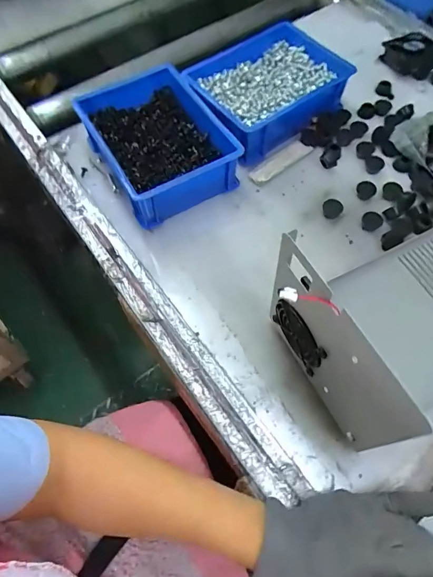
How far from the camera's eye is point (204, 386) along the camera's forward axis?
15.69 inches

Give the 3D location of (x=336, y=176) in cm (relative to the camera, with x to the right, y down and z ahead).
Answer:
(15.9, -14.9, 52.2)

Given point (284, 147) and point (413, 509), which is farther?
point (284, 147)

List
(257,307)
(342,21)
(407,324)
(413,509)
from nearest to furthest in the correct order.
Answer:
(413,509) < (407,324) < (257,307) < (342,21)

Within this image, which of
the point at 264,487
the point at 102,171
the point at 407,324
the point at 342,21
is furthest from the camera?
the point at 342,21

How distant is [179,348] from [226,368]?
0.054 meters

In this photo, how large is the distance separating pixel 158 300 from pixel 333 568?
0.947 ft

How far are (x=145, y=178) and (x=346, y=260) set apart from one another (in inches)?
10.32

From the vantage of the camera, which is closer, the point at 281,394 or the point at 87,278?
the point at 281,394

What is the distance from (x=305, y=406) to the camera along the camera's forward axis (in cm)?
39.4

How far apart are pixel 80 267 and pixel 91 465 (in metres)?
1.019

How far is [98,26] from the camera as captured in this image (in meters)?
0.710

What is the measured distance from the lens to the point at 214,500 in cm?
32.9

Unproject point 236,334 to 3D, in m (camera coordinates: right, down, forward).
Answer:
(0.022, 0.050, 0.431)

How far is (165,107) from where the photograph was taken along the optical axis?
53.0 cm

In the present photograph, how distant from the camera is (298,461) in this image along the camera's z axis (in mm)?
365

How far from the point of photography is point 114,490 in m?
0.333

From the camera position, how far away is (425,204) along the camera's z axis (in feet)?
1.541

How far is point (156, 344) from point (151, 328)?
0.018 metres

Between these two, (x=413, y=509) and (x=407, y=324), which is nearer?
(x=413, y=509)

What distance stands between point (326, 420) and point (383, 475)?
67mm

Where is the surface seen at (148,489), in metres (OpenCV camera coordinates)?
(-0.058, 0.171, 0.335)

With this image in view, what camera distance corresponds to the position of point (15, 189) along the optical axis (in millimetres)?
1136
